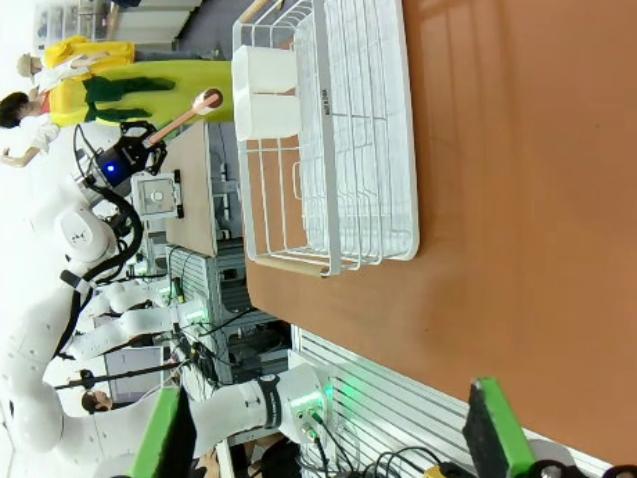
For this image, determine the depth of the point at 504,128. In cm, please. 51.0
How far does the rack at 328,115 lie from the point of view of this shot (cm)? 58.7
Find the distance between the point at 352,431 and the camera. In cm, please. 106.6
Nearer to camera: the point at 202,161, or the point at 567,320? point at 567,320
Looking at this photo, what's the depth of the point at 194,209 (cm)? 227.1
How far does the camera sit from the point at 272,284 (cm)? 116.3
